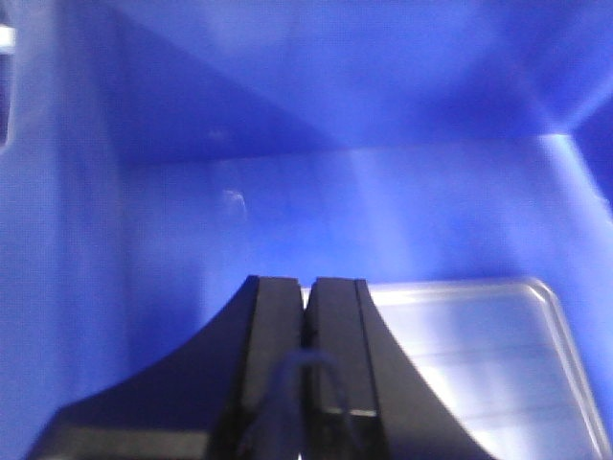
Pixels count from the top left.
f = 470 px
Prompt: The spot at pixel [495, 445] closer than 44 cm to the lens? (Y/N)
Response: Y

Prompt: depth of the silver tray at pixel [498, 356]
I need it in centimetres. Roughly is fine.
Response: 32 cm

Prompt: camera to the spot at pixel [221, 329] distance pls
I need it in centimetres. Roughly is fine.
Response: 9 cm

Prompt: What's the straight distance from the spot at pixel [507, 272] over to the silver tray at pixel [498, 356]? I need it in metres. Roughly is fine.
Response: 0.07 m

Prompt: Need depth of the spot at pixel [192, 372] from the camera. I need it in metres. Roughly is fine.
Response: 0.07 m

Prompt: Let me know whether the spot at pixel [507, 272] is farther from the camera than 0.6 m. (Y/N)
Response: N

